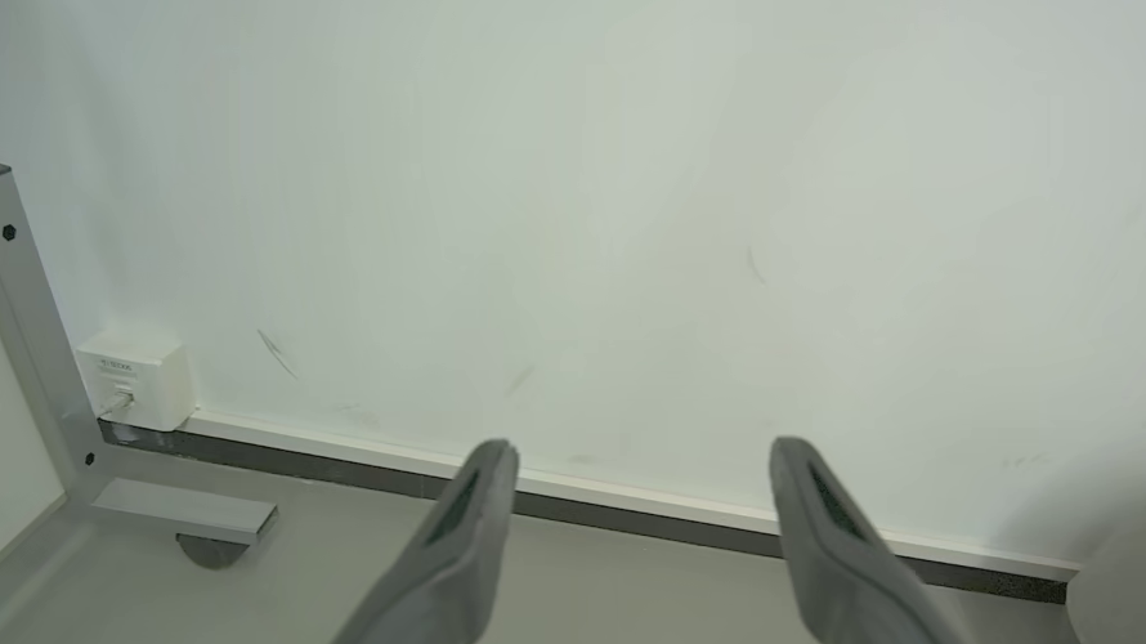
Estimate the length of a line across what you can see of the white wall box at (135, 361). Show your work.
Actual size ≈ 10.9 cm
Opposite edges: (135, 326), (135, 425)
Size in the image = 425 − 326 = 99 px
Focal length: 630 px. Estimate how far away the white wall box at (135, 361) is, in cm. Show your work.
Depth = focal length × actual size / size in the image = 630 × 10.9 / 99 = 69.4 cm
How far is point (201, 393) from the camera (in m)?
0.72
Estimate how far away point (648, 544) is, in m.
0.79
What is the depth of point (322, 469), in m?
0.76
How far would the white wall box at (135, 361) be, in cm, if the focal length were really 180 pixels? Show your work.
Depth = focal length × actual size / size in the image = 180 × 10.9 / 99 = 19.8 cm
